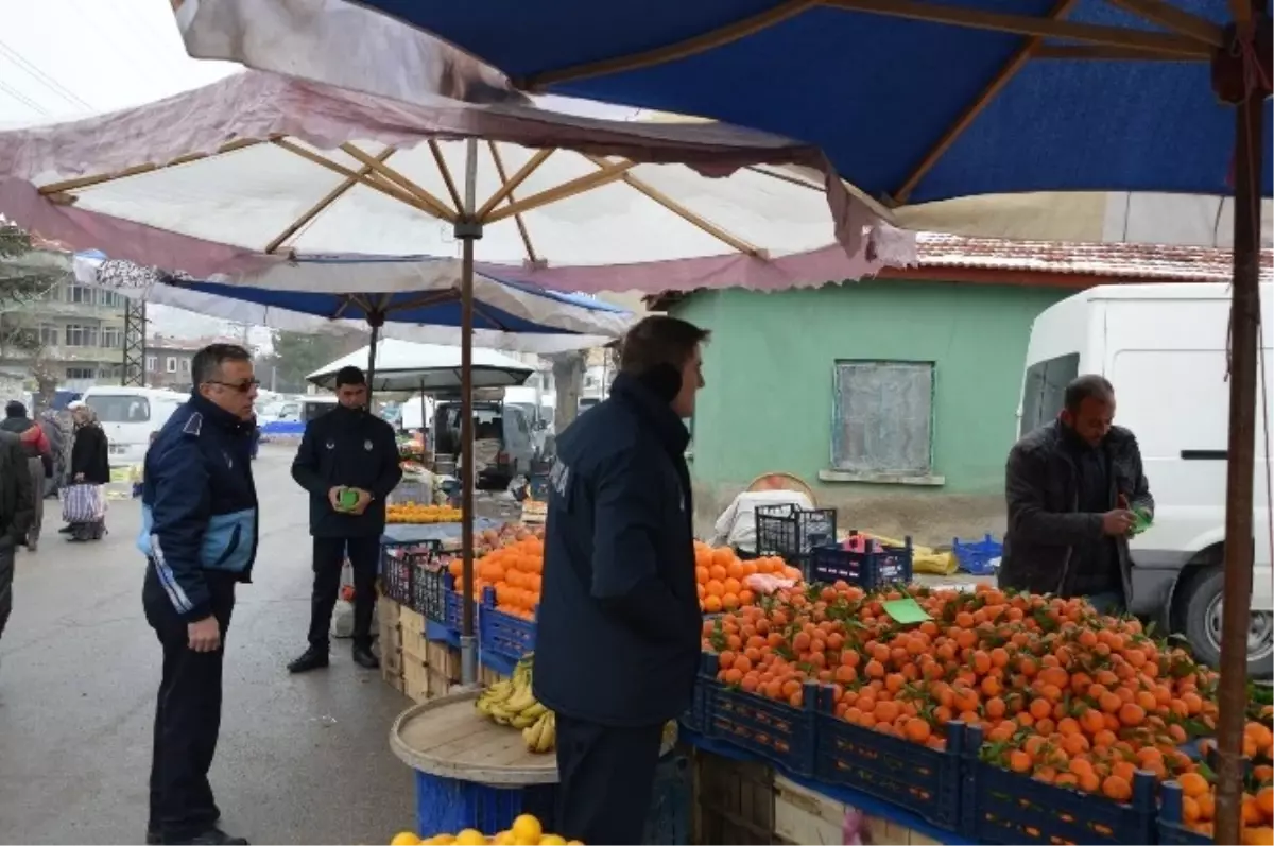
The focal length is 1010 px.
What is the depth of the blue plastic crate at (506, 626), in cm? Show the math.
Edges: (492, 589), (492, 654)
Actual size ≈ 31.6 cm
Size in the image = 654 − 589 = 65 px
Depth = focal length × actual size / size in the image = 1010 × 31.6 / 65 = 491.0 cm
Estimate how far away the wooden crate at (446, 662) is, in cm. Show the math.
Edges: (447, 644), (448, 682)
Actual size ≈ 22.7 cm
Size in the image = √((448 − 447)² + (682 − 644)²) = 38 px
Depth = focal length × actual size / size in the image = 1010 × 22.7 / 38 = 603.3 cm
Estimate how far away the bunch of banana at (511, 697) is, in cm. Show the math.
Edges: (477, 708), (533, 662)
Actual size ≈ 27.9 cm
Size in the image = √((533 − 477)² + (708 − 662)²) = 72 px
Depth = focal length × actual size / size in the image = 1010 × 27.9 / 72 = 391.4 cm
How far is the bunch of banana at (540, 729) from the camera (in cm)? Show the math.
Edges: (544, 712), (544, 753)
Actual size ≈ 14.1 cm
Size in the image = 753 − 712 = 41 px
Depth = focal length × actual size / size in the image = 1010 × 14.1 / 41 = 347.3 cm
